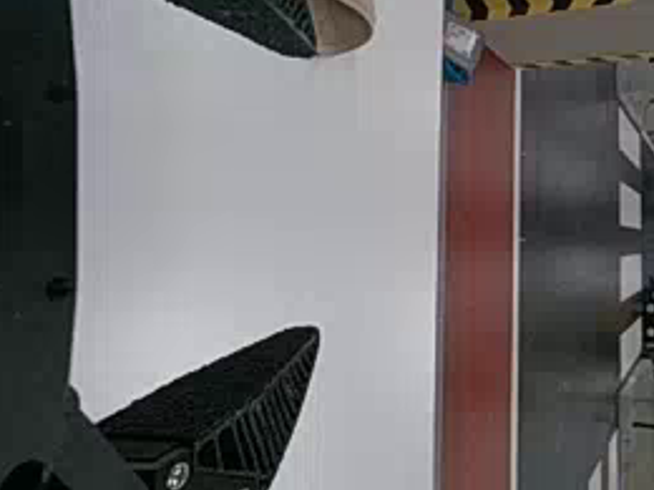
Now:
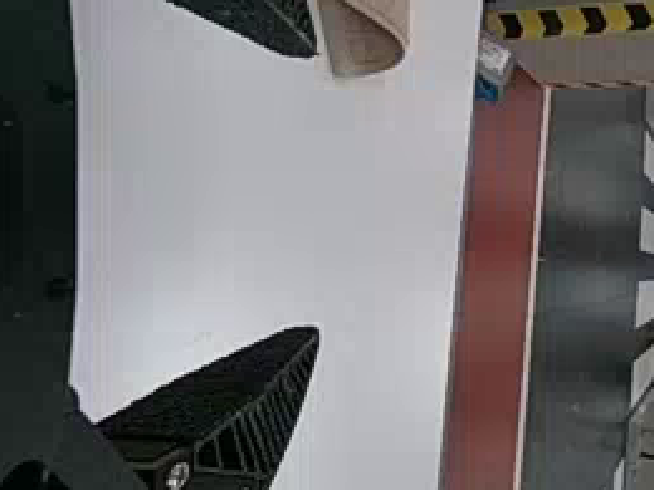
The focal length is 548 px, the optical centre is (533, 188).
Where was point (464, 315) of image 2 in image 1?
[450, 298]
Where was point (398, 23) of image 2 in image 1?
[363, 1]
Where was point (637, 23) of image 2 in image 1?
out of view
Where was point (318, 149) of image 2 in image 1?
[293, 124]
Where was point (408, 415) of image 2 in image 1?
[401, 380]
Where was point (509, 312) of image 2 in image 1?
[494, 293]
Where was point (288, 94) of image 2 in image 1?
[260, 71]
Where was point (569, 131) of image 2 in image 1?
[542, 111]
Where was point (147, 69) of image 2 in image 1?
[122, 48]
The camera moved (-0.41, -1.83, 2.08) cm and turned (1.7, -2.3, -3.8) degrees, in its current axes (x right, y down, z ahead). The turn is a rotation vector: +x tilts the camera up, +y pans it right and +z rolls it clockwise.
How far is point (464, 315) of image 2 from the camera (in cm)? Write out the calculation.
In image 1: (450, 298)
Lens distortion: small
With the camera's turn undone = (450, 298) rotated by (-1.7, 2.3, 3.8) degrees = (464, 309)
Shift in y = 309 - 315 = -6 px, too small to triangulate
Depth by eye ≈ 236.1 cm
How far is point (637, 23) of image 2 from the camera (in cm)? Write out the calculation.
In image 1: out of view, so can't triangulate
Depth by eye ≈ 223.7 cm
